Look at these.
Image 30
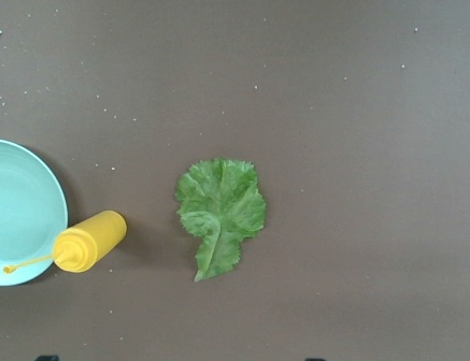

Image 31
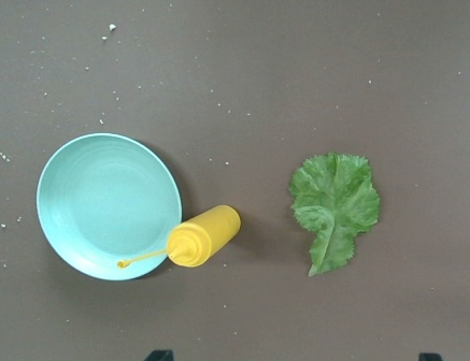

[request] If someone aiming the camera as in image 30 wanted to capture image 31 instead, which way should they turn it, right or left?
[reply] left
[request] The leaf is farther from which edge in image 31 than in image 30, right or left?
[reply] left
